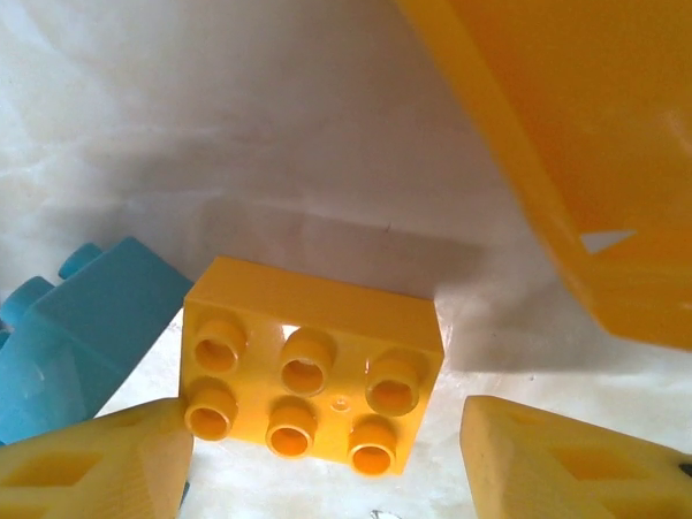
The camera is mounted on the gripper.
The left-right offset of the blue brick located at (84, 331) with respect to the end effector is 0.04 m to the left.
Before approaching the orange bin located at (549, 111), the arm must first move 0.02 m to the right and 0.06 m up.
As shown by the wrist cam, the gripper reaches the orange brick located at (302, 364) in aim by moving up.
